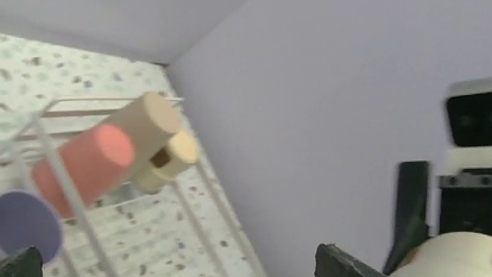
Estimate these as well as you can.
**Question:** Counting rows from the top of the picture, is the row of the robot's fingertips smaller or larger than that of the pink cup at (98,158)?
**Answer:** larger

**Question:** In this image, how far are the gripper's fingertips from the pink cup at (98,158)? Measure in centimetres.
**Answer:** 34.4 cm

